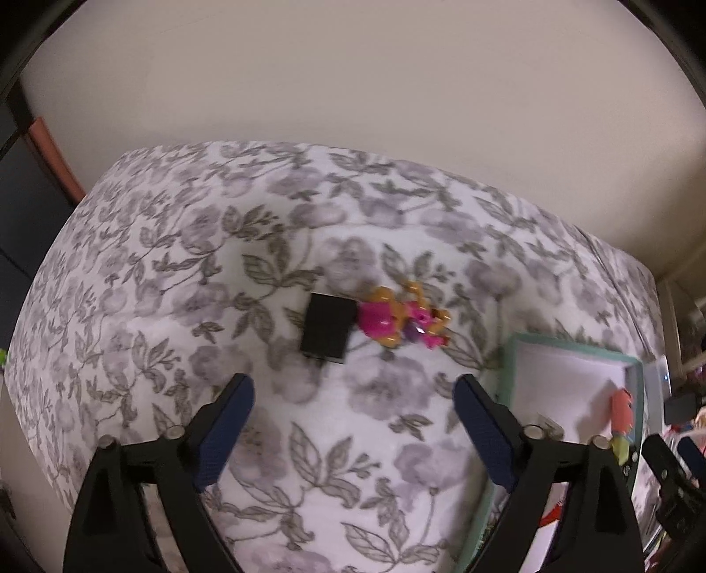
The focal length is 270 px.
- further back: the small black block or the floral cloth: The floral cloth
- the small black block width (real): 4 cm
